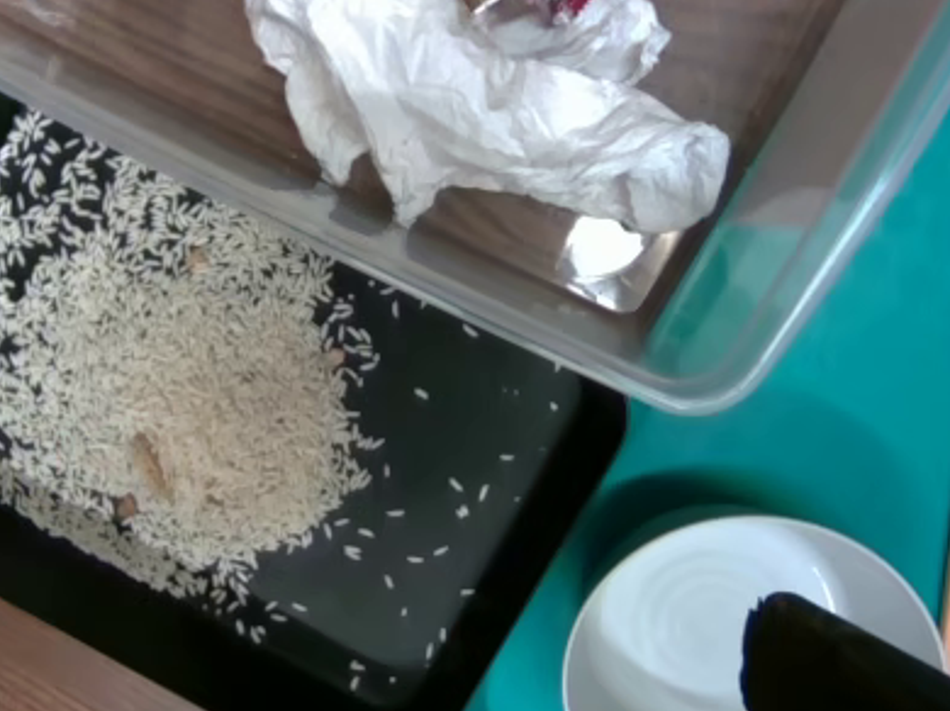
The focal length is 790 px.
Prompt: Which direction, left or right, aligns the end effector with the white bowl at (651, 663)?
Response: right

Prompt: Which direction, left or right, aligns the end effector with the black tray at (510, 405)?
Response: right

Prompt: How far does the hand have to reach forward to get level with the white bowl at (651, 663) (millimeters)?
Response: 146

Prompt: What's the camera's distance to the black tray at (510, 405) (millimeters)?
Response: 303

